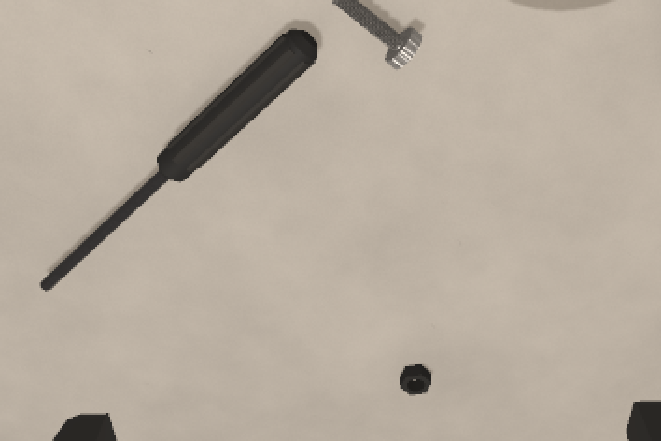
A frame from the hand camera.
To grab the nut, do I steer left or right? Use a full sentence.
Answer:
Relative to my fingers, the nut is on my right.
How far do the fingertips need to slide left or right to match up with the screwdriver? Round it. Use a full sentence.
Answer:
Measured left/right from the fingertips, the screwdriver sits 2 inches left.
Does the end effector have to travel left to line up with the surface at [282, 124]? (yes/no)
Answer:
yes
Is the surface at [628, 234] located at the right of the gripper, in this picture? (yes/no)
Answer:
yes
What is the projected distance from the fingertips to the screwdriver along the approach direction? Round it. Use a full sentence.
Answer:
Projected onto the approach axis, the distance from the fingertips to the screwdriver comes to 6 inches.
